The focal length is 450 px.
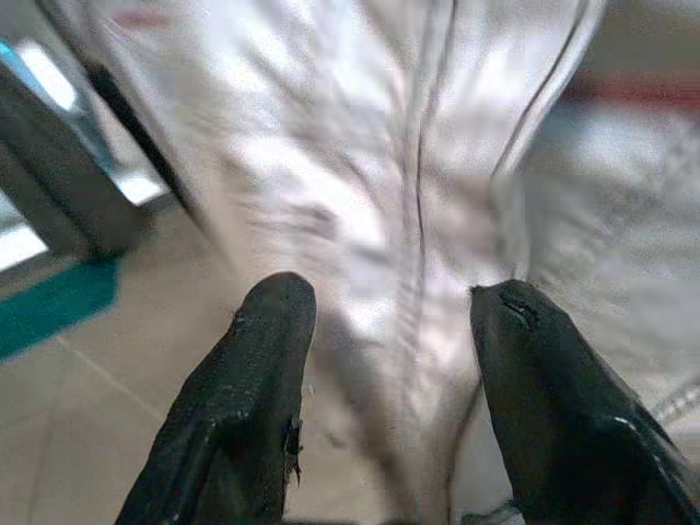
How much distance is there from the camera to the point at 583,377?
0.212 ft

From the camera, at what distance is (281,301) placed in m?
0.08

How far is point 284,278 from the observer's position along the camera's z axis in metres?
0.10

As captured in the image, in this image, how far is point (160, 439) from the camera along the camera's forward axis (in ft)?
0.20

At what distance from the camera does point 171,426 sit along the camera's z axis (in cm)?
6.1

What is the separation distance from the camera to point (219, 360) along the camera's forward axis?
2.74 inches

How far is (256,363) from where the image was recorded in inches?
2.62

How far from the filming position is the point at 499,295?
0.09 metres
